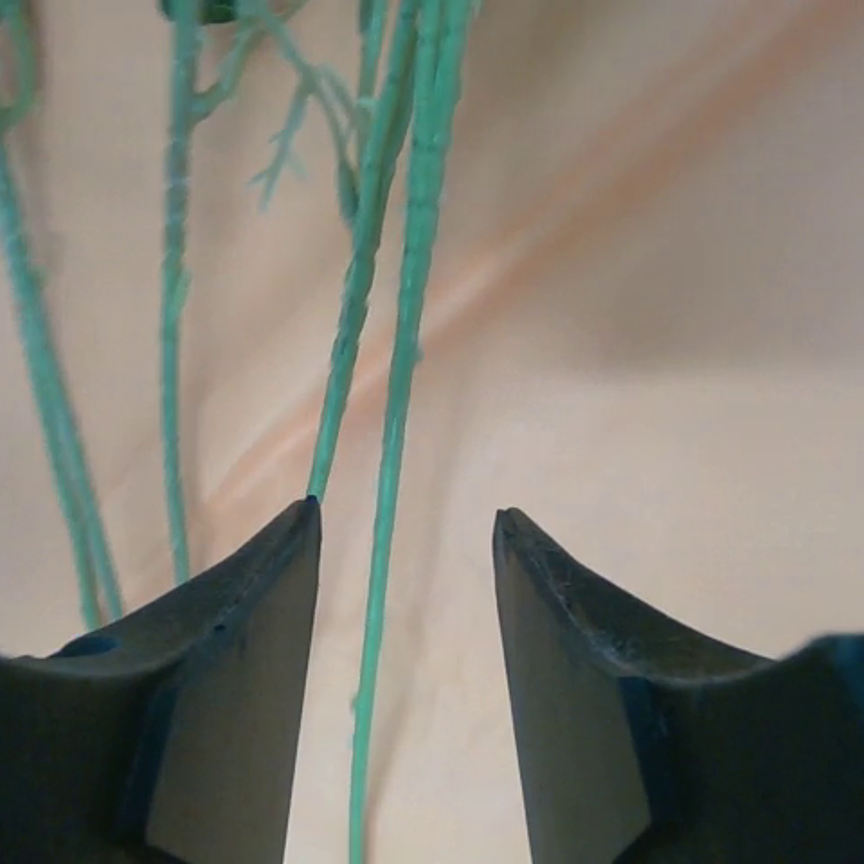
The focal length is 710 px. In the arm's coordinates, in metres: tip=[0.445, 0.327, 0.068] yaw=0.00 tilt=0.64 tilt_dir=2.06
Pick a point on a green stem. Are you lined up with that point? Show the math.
Green stem: at (393, 116)
Spot straight below the gripper: (469, 445)
Offset right in the picture: about -0.020 m
Offset up in the picture: about 0.084 m
Picture right, in the arm's axes = (cos(yaw), sin(yaw)) = (cos(0.00), sin(0.00)) = (1.000, 0.000)
Picture up, in the arm's axes = (-sin(yaw), cos(yaw)) = (0.000, 1.000)
Move = offset right * picture right + offset up * picture up = -0.020 * (1.000, 0.000) + 0.084 * (0.000, 1.000) = (-0.020, 0.084) m
Goal = tip + move = (0.445, 0.327) + (-0.020, 0.084) = (0.425, 0.411) m
Distance to move = sqrt((-0.020)^2 + 0.084^2) = 0.086 m
Lined up (within 0.02 m)? 0.086 >= 0.02, so no
